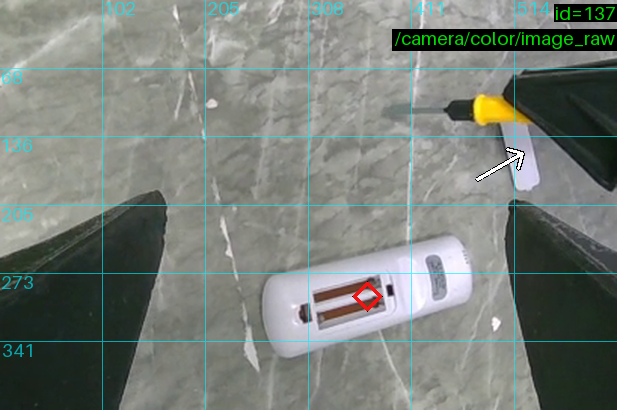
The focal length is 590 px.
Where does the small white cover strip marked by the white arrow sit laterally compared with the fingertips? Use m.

Right by 0.129m.

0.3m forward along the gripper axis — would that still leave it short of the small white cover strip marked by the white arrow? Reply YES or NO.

NO.

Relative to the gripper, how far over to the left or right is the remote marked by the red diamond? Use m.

Right by 0.011m.

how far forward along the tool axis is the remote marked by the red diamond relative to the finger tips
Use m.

0.068m.

